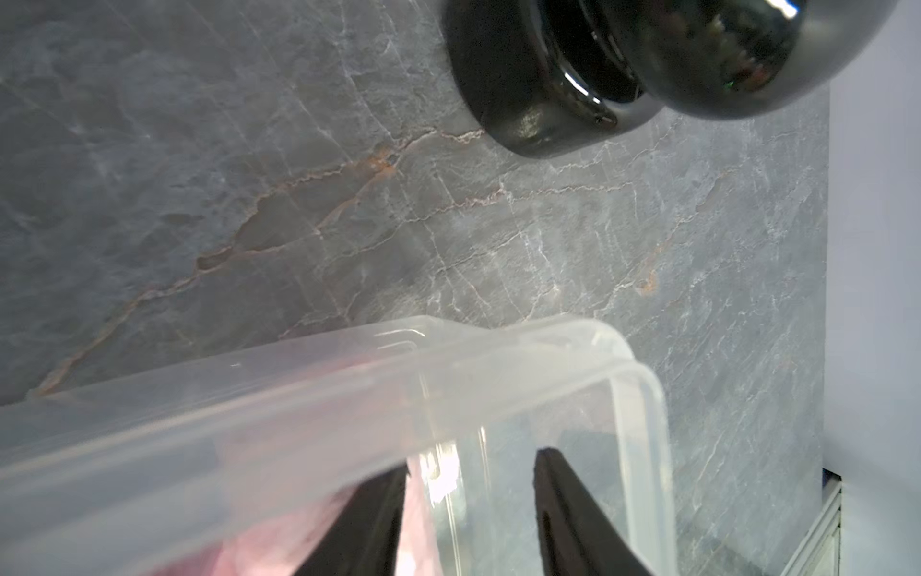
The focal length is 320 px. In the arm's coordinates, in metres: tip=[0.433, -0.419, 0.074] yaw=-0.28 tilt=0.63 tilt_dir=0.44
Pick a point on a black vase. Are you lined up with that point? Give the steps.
Black vase: pixel (538, 99)
Going straight down, the gripper lands at: (406, 402)
Offset right in the picture ≈ 0.037 m
Offset up in the picture ≈ 0.110 m
Picture right, in the arm's axes = (cos(yaw), sin(yaw)) = (cos(-0.28), sin(-0.28)) = (0.961, -0.276)
Picture up, in the arm's axes = (-sin(yaw), cos(yaw)) = (0.276, 0.961)
Move = offset right × picture right + offset up × picture up = 0.037 × (0.961, -0.276) + 0.110 × (0.276, 0.961) = (0.066, 0.095) m
Goal = tip + move = (0.433, -0.419) + (0.066, 0.095) = (0.499, -0.324) m
Length of the move = √(0.066² + 0.095²) = 0.116 m
Lined up (within 0.02 m)? 0.116 ≥ 0.02, so no
